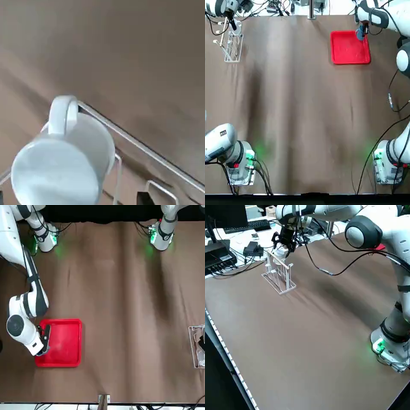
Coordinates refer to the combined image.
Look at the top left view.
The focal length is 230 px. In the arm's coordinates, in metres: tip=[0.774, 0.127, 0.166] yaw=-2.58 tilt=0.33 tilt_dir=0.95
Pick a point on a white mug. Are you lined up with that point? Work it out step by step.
White mug: pixel (62, 174)
Where the gripper would land: (71, 195)
Gap right in the image ≈ -0.006 m
Gap up in the image ≈ 0.015 m
Image right, in the arm's axes = (cos(yaw), sin(yaw)) = (cos(-2.58), sin(-2.58)) = (-0.846, -0.533)
Image up, in the arm's axes = (-sin(yaw), cos(yaw)) = (0.533, -0.846)
Move = gap right × image right + gap up × image up = -0.006 × (-0.846, -0.533) + 0.015 × (0.533, -0.846) = (0.013, -0.009) m
Target = tip + move = (0.774, 0.127) + (0.013, -0.009) = (0.787, 0.118) m
Length of the move = √(0.013² + (-0.009)²) = 0.016 m
Lined up (within 0.02 m)? 0.016 < 0.02, so yes
